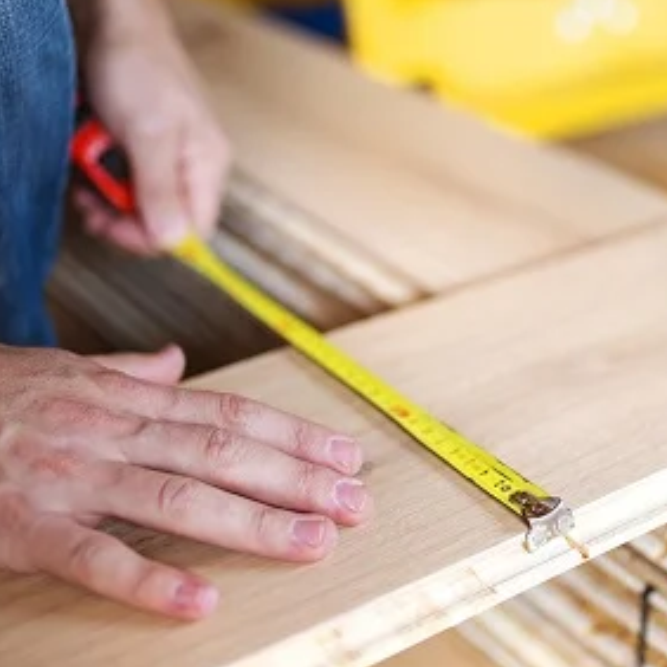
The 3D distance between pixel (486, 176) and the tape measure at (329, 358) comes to 223 mm.
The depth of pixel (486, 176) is 1021 mm.
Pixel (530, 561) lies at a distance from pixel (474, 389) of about 101 mm.
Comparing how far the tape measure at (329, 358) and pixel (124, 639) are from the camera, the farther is the tape measure at (329, 358).
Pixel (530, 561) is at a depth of 724 mm.
